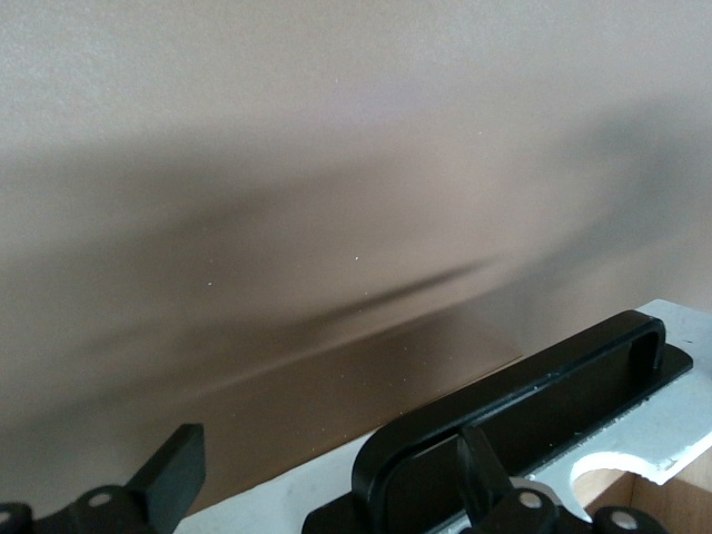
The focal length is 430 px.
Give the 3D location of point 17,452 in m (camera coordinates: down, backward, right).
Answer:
(0.094, -0.224, -0.179)

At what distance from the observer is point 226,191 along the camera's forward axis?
0.780ft

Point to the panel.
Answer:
(268,507)

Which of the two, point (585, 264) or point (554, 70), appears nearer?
point (554, 70)

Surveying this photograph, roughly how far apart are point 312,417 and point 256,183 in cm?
17.5

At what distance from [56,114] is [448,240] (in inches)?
9.92

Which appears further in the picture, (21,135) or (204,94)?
(204,94)

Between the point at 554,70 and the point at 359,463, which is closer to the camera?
the point at 359,463

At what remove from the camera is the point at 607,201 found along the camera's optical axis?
41.8 cm

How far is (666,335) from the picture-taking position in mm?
235

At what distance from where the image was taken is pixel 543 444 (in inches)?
6.83

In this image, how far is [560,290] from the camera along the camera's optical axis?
0.423 metres

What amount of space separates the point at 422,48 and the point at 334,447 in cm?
29.2

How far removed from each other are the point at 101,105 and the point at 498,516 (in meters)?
0.225

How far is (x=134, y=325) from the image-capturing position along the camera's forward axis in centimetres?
23.4

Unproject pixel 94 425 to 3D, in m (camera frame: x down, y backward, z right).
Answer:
(0.086, -0.239, -0.149)

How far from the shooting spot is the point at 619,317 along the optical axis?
0.208 m

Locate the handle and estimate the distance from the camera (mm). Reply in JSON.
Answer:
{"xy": [523, 388], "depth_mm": 172}

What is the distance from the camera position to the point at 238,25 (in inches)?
8.50
